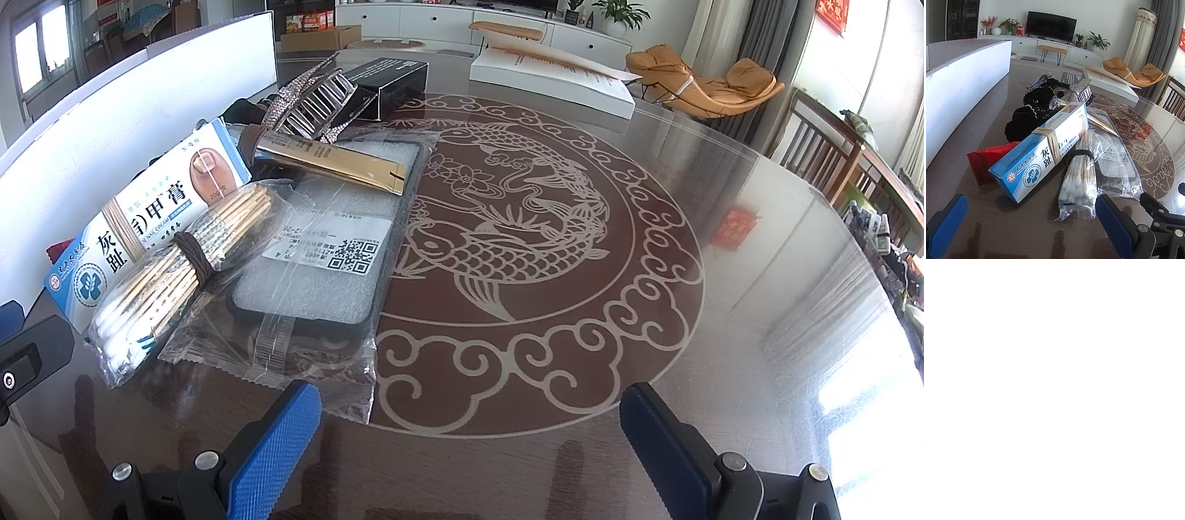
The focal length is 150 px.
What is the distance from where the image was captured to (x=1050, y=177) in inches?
7.07

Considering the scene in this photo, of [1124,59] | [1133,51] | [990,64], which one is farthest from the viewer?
[1124,59]

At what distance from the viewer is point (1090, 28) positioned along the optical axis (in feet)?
7.859

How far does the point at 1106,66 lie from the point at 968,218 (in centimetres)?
230.5

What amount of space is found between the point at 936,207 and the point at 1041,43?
2.906m

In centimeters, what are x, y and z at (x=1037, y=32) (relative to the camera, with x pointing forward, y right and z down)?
(248.3, -25.7, -187.6)

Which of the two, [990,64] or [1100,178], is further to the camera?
[990,64]

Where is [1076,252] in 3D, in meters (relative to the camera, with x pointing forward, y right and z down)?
(0.115, 0.027, 0.120)

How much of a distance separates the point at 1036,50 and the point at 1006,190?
2890 mm

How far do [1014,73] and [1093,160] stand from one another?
358 mm

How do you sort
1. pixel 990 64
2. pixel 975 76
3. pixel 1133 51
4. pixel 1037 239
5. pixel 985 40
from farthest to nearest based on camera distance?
pixel 1133 51
pixel 985 40
pixel 990 64
pixel 975 76
pixel 1037 239

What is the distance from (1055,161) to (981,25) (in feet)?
10.980

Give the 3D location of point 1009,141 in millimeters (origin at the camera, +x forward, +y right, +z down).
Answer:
(193, -60, 15)

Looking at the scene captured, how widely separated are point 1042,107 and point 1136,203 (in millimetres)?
196

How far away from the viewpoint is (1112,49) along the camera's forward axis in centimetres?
257.1

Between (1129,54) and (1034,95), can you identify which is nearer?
(1034,95)

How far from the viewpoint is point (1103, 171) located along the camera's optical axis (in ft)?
0.637

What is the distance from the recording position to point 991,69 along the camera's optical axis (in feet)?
0.940

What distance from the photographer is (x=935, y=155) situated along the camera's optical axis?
0.153 metres

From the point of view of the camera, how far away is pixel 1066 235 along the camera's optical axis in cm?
12.8

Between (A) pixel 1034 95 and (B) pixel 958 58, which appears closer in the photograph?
(B) pixel 958 58

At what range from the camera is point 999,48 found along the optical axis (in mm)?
294

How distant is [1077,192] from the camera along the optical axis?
0.428 ft
